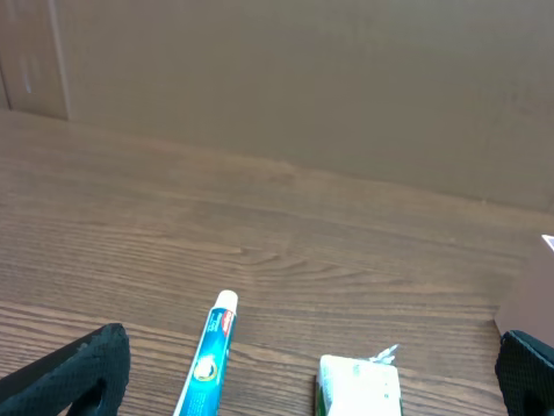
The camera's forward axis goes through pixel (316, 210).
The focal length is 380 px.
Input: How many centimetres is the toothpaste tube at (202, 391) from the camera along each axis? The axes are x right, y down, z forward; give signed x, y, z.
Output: -7.3, 11.6, 24.1
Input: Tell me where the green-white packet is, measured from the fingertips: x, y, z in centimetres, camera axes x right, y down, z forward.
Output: 2.8, 8.6, 15.0
